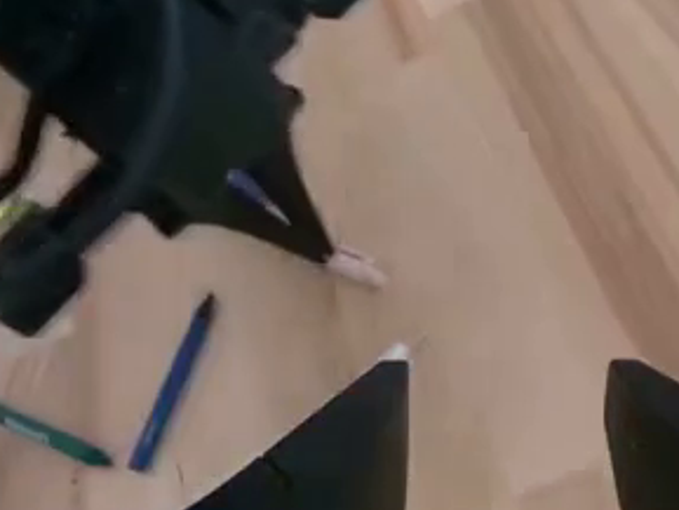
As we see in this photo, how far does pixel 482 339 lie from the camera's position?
314mm

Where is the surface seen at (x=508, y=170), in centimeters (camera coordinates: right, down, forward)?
(8.1, -4.0, 35.3)

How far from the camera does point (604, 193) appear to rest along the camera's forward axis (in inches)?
12.77

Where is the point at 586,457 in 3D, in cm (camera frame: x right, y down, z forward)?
(9.2, 7.5, 27.1)

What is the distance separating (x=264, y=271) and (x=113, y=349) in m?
0.085

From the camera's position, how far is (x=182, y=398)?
0.362 m

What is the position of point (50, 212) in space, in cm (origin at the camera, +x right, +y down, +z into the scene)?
(-9.6, -1.4, 27.2)

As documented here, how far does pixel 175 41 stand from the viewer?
0.211 m

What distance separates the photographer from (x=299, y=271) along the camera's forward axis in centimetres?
37.3

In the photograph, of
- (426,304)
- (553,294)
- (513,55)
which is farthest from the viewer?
(513,55)

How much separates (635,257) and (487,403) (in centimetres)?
8.7

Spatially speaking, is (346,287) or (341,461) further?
(346,287)

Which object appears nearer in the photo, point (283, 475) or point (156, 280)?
point (283, 475)

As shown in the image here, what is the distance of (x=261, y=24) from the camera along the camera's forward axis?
0.227 meters

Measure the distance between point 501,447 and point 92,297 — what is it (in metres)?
0.240

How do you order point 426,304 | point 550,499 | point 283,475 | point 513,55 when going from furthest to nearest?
1. point 513,55
2. point 426,304
3. point 550,499
4. point 283,475

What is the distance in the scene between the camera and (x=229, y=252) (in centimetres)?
39.8

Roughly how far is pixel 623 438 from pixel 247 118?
0.566ft

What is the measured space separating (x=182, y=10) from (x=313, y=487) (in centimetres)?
17.6

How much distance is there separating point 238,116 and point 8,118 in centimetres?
37.2

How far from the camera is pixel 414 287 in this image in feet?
1.118

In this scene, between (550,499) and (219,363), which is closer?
(550,499)

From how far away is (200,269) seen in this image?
40.0cm
